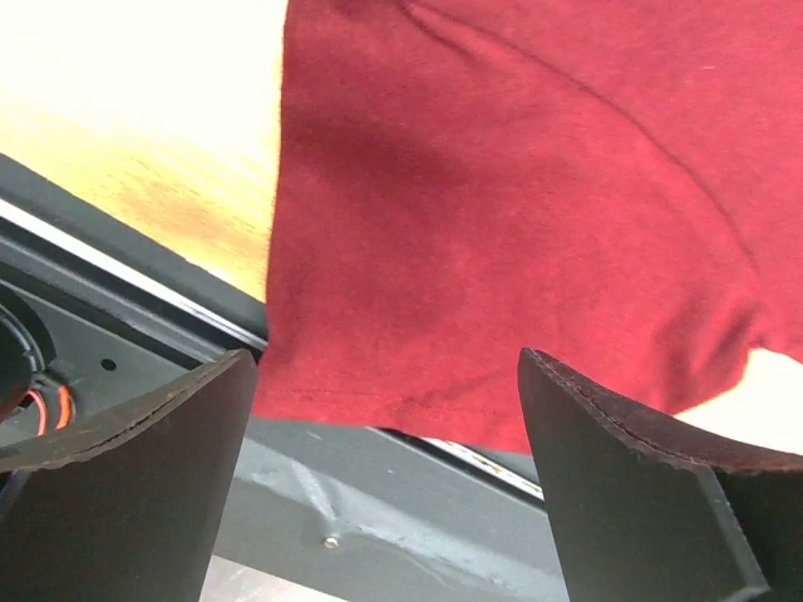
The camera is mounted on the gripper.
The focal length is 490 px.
Q: I need to know whether the maroon cloth near x=565, y=178 is less than 4 centimeters from the hand's fingertips.
A: Nope
